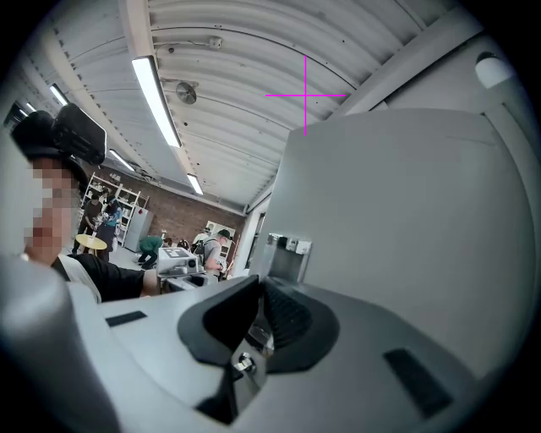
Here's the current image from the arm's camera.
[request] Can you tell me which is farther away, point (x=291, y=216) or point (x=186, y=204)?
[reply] point (x=186, y=204)
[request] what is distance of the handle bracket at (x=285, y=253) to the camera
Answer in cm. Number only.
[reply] 11
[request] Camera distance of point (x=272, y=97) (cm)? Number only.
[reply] 94
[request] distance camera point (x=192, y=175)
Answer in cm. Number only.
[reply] 231
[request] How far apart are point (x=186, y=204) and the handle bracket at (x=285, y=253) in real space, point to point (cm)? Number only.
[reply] 481
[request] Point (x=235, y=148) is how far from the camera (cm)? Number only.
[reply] 178
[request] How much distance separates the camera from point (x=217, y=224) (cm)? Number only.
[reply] 429
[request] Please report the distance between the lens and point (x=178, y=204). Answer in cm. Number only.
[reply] 397
